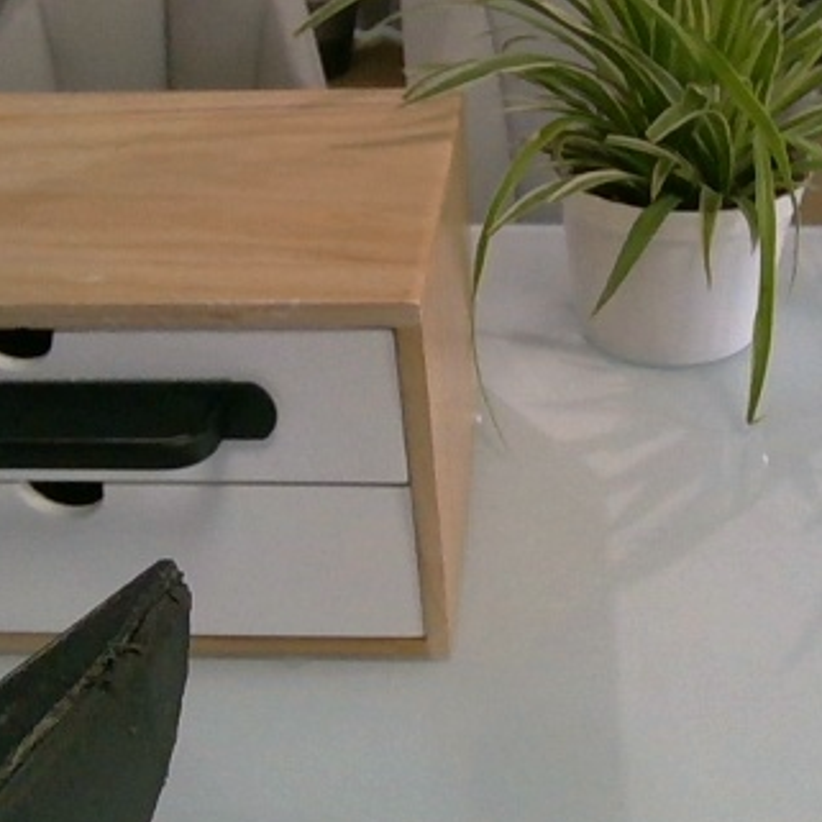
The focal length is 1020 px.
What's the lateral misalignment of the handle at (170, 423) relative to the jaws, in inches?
6.0 left
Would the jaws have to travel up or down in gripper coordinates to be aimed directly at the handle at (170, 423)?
down
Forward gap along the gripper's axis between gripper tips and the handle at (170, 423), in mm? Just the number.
269
